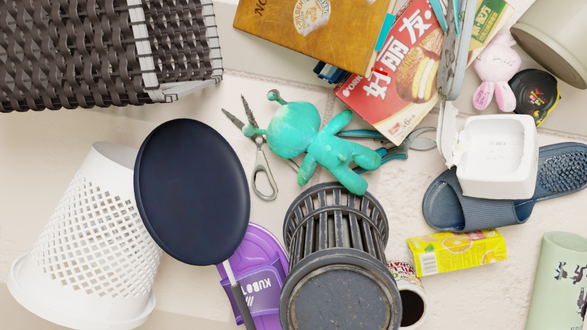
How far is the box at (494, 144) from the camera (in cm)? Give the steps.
Edge pixels: (437, 149), (538, 149)
Real size across the view ≈ 13.2 cm
Apparent size = 538 - 437 = 101 px
Focal length ≈ 490 px
Depth = focal length · real size / apparent size = 490 · 13.2 / 101 = 64.0 cm
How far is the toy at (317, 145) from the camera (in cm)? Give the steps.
Edge pixels: (244, 126), (381, 163)
Real size across the view ≈ 19.9 cm
Apparent size = √((381 - 244)² + (163 - 126)²) = 142 px
Depth = focal length · real size / apparent size = 490 · 19.9 / 142 = 68.7 cm
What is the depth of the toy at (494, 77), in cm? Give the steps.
Edge pixels: (504, 32), (500, 110)
Real size across the view ≈ 10.7 cm
Apparent size = √((504 - 500)² + (110 - 32)²) = 78 px
Depth = focal length · real size / apparent size = 490 · 10.7 / 78 = 67.2 cm
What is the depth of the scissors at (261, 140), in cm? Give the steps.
Edge pixels: (241, 95), (271, 200)
Real size across the view ≈ 16.3 cm
Apparent size = √((271 - 241)² + (200 - 95)²) = 109 px
Depth = focal length · real size / apparent size = 490 · 16.3 / 109 = 73.3 cm
